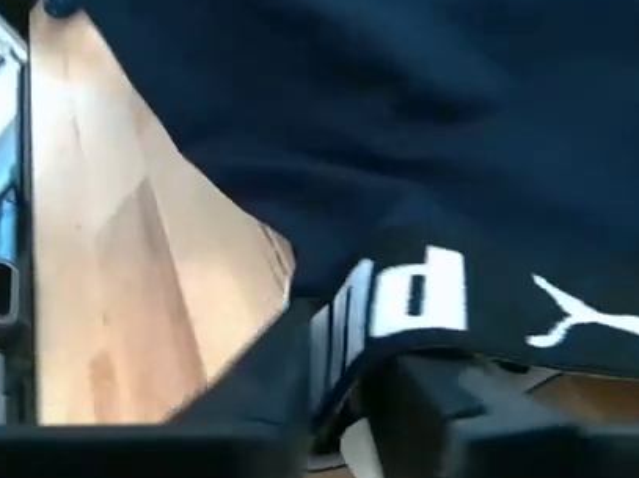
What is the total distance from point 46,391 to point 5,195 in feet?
0.508

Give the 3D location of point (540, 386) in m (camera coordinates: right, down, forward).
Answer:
(0.041, 0.028, 0.098)

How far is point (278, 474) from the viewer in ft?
0.168

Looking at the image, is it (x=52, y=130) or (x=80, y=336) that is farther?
(x=52, y=130)

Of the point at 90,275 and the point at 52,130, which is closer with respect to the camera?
the point at 90,275

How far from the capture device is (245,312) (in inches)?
5.72

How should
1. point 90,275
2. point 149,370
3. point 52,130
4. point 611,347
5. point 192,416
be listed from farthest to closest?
point 52,130 > point 90,275 > point 149,370 > point 611,347 > point 192,416

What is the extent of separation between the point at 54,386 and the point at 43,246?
78mm

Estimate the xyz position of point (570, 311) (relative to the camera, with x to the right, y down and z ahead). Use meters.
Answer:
(0.043, 0.012, 0.090)

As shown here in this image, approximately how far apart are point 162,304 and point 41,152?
171 millimetres

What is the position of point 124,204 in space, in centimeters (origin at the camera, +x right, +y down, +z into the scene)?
(-8.1, -1.4, 20.7)

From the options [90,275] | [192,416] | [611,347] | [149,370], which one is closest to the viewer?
[192,416]

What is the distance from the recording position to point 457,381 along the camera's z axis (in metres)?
0.069

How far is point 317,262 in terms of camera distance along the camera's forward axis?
130 millimetres

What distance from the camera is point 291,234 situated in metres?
0.138

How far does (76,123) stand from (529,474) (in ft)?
0.927

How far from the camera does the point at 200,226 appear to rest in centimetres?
17.2

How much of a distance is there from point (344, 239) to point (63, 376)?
0.425ft

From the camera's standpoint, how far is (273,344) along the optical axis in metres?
0.080

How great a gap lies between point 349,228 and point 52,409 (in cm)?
13.7

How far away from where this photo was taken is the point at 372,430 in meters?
0.091

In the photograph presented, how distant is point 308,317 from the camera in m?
0.093

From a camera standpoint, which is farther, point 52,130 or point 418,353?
point 52,130
